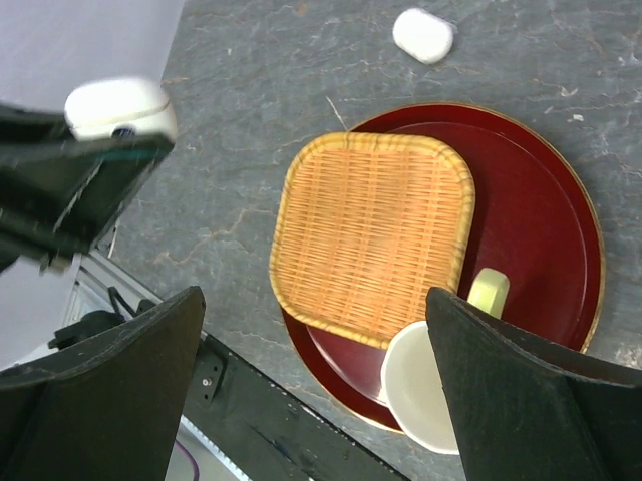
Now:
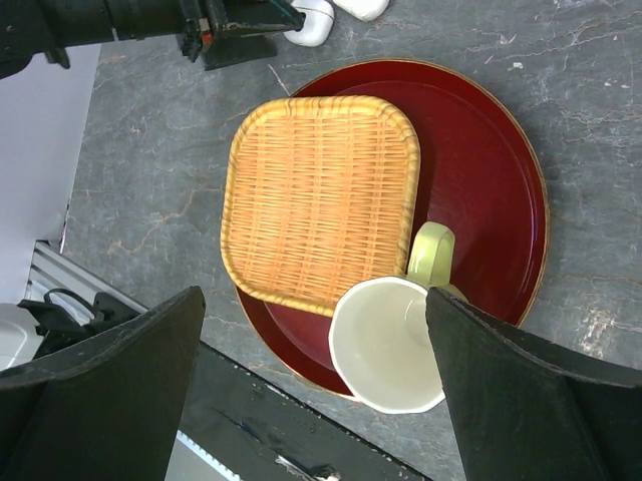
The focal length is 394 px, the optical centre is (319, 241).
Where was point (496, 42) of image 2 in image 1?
[556, 94]
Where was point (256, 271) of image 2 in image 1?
[302, 294]
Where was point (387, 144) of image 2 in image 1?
[442, 184]
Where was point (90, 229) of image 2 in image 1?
[139, 238]
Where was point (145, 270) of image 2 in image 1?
[190, 281]
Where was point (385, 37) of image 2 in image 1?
[445, 80]
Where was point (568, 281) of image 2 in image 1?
[620, 334]
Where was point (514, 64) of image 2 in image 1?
[574, 116]
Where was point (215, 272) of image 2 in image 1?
[259, 290]
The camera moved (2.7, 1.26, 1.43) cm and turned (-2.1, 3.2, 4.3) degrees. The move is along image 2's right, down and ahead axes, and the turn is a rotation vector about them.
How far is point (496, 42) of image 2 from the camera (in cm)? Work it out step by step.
In image 1: (556, 94)
Lens distortion: small
Corrected for the turn = (556, 94) rotated by (2.1, -3.2, -4.3) degrees = (518, 66)
Shift in y = 66 - 42 = 24 px
Pixels from centre = 66 - 241 = -175 px
Depth = (focal length * move down - pixels from centre * move ahead) / shift = (394 * 1.26 - (-175) * 1.43) / 24 = (496.44 - (-250.25)) / 24 = 746.69 / 24 = 31.1 cm
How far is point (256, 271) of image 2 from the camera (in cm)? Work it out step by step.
In image 1: (302, 294)
Lens distortion: small
Corrected for the turn = (302, 294) rotated by (2.1, -3.2, -4.3) degrees = (284, 281)
Shift in x = 284 - 256 = 28 px
Pixels from centre = 284 - 319 = -35 px
Depth = (focal length * move right - pixels from centre * move ahead) / shift = (394 * 2.7 - (-35) * 1.43) / 28 = (1063.8 - (-50.05)) / 28 = 1113.85 / 28 = 39.8 cm
